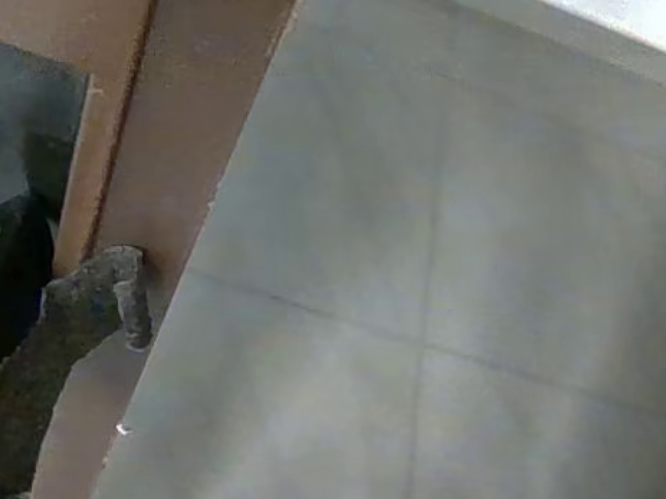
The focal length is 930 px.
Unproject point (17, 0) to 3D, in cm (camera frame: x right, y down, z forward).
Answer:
(-5.1, -4.1, 15.2)

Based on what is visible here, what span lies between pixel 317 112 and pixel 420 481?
559 mm

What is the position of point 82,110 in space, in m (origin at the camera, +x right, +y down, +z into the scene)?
(-0.045, -0.025, 0.169)

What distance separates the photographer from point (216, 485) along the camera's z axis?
112.8 cm

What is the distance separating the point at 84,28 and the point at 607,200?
145.1 cm

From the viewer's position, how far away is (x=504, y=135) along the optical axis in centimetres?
150.7

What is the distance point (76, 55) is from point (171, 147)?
25 mm

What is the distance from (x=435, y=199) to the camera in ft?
4.62

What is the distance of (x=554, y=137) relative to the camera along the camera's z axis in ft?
5.05

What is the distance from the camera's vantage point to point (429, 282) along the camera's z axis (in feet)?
4.39

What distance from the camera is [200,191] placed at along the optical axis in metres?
0.18

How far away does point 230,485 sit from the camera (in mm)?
1134

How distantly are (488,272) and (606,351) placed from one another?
8.61 inches

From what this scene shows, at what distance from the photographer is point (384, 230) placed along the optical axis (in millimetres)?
1348

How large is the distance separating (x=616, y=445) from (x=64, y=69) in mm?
1295

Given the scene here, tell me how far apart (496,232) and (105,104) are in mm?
1287

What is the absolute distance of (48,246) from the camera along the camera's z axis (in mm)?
202

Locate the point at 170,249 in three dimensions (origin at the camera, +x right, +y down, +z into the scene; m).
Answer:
(-0.034, 0.000, 0.197)
